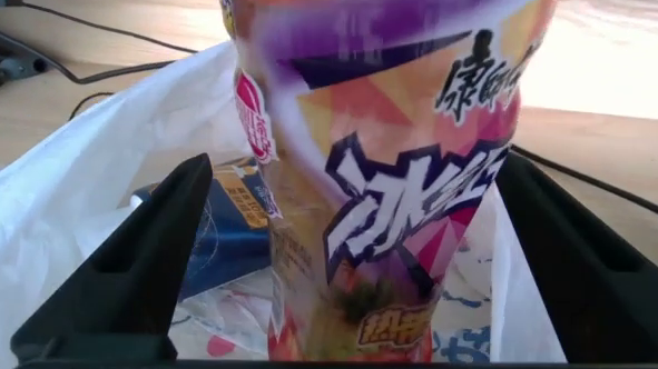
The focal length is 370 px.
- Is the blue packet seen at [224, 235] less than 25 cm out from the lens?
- Yes
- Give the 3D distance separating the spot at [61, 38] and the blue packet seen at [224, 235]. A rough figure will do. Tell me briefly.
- Looks like 45 cm.
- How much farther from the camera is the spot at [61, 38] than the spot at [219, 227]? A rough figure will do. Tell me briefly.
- The spot at [61, 38] is farther by 28 cm.
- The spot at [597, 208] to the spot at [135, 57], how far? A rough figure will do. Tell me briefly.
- approx 50 cm
